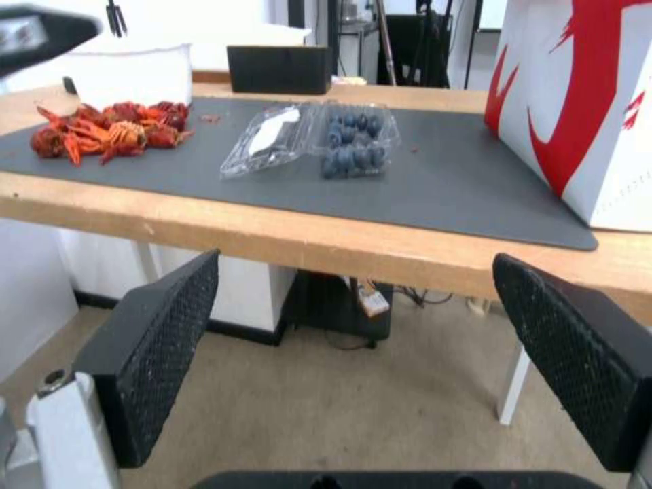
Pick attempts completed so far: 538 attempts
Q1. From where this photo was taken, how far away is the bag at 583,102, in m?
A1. 0.294

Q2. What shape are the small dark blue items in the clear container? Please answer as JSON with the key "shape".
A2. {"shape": "round"}

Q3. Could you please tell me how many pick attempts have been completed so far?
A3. 538 attempts

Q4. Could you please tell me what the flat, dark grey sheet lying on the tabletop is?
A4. A mat

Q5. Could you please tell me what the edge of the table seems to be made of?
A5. Light-coloured wood

